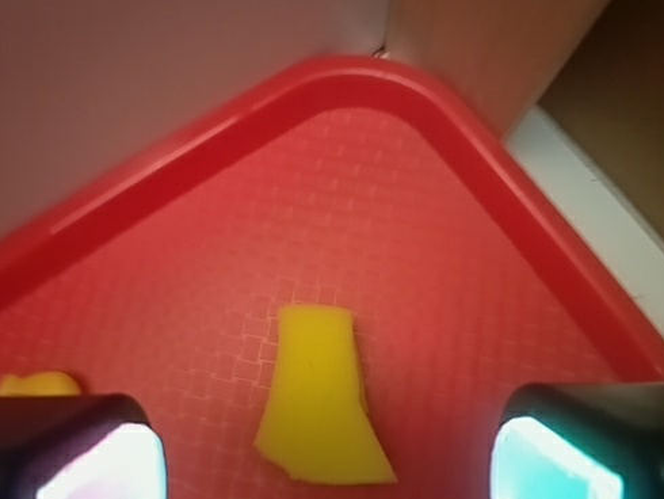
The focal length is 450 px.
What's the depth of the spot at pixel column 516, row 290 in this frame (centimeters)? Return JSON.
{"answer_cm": 18.7}
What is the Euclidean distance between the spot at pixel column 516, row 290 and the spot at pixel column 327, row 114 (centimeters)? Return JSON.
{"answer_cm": 11.4}
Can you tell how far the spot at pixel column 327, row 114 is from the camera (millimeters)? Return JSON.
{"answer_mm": 208}
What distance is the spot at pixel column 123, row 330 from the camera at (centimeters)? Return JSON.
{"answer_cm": 17.4}
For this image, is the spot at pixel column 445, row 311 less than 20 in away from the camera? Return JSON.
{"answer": true}
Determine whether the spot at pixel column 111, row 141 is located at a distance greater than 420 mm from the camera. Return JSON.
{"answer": false}
